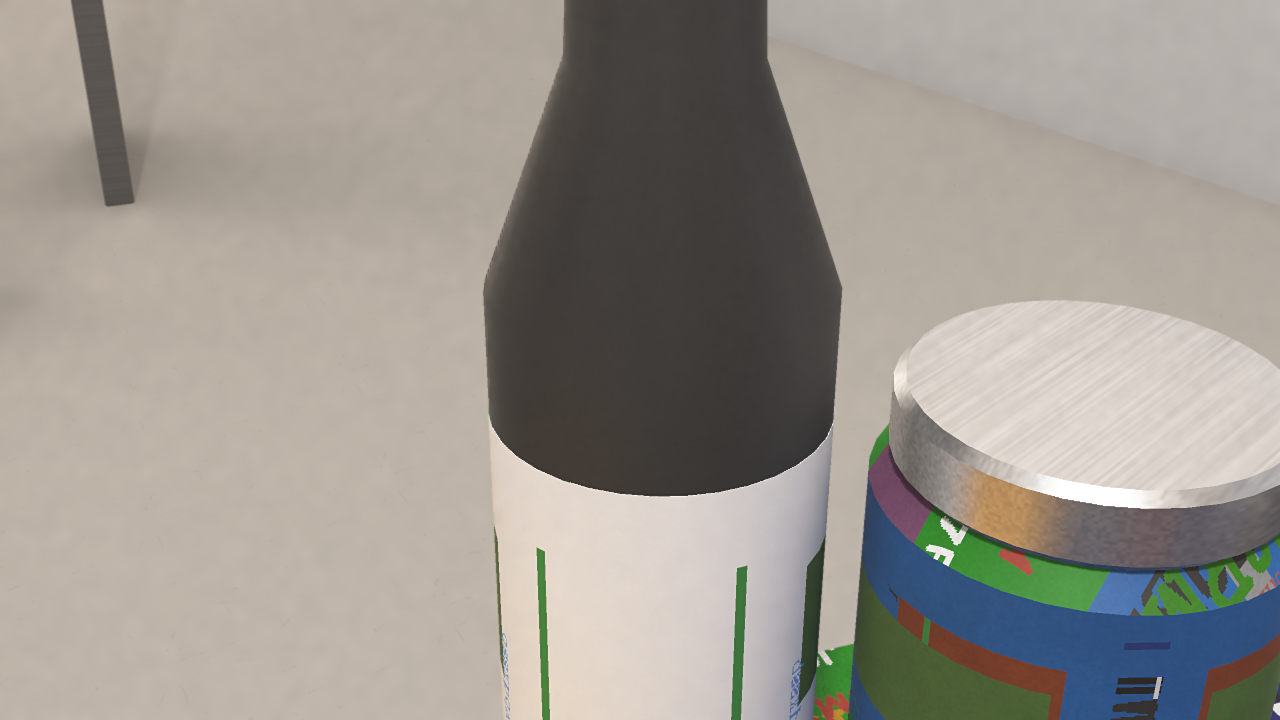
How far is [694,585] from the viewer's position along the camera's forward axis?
0.852 ft

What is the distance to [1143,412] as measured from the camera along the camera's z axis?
26.5 centimetres

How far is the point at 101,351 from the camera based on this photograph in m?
2.371

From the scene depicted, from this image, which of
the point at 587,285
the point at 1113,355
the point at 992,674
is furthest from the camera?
the point at 1113,355

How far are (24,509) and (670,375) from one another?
1928mm

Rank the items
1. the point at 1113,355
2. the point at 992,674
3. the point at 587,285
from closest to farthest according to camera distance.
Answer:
the point at 587,285 → the point at 992,674 → the point at 1113,355

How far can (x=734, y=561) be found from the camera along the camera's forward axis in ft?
0.853

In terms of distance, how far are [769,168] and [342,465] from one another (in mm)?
1899

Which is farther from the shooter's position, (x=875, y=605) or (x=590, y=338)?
(x=875, y=605)

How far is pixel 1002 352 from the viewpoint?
0.284 metres

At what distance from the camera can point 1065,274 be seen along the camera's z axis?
8.589 feet

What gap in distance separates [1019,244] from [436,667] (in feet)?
4.684

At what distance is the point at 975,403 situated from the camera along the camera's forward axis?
26.8 cm

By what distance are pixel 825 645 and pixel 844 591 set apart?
105 millimetres

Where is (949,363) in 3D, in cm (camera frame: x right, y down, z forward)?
(5.5, 0.1, 28.0)

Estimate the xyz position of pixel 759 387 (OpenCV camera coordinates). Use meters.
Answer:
(0.019, 0.004, 0.246)

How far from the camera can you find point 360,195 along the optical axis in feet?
9.553

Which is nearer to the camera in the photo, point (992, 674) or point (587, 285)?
point (587, 285)

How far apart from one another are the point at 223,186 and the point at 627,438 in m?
2.829

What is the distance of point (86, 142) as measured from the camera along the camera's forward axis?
10.340 ft

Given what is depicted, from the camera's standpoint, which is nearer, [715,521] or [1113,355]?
[715,521]

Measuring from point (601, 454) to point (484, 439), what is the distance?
191.3cm

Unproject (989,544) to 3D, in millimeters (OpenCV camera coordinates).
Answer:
(57, 30, 258)
